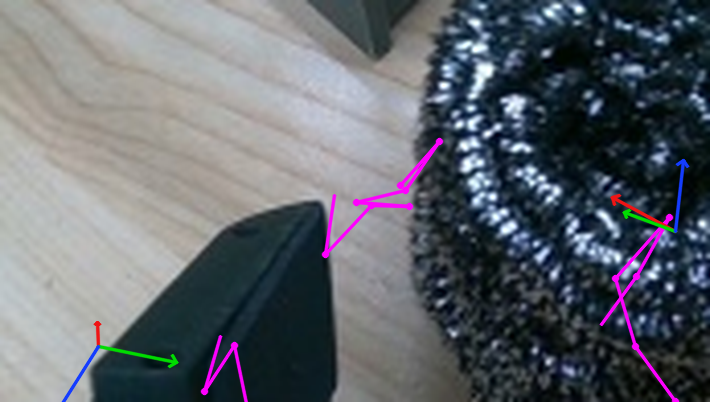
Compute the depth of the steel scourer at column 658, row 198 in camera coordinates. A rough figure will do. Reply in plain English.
In this image, the depth of the steel scourer at column 658, row 198 is roughly 0.07 meters.
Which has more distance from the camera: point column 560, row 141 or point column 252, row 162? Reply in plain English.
Of point column 252, row 162 and point column 560, row 141, the camera is farther from point column 252, row 162.
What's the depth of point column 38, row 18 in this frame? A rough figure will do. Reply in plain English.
The camera sees point column 38, row 18 at a depth of 0.17 meters.
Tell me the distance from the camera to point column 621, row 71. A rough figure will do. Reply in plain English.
The scene depth at point column 621, row 71 is 0.08 meters.
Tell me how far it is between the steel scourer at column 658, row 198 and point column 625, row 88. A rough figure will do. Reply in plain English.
The segment joining the steel scourer at column 658, row 198 and point column 625, row 88 has a length of 0.01 meters.
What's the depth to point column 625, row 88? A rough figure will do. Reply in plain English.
The distance between the camera and point column 625, row 88 comes out to 0.08 meters.
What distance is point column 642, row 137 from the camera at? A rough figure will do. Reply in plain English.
The camera sees point column 642, row 137 at a depth of 0.08 meters.
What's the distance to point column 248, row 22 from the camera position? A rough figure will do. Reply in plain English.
Looking through the camera, point column 248, row 22 is about 0.16 meters away.
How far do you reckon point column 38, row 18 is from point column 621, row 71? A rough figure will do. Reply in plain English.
The 3D distance between point column 38, row 18 and point column 621, row 71 comes to 0.12 meters.
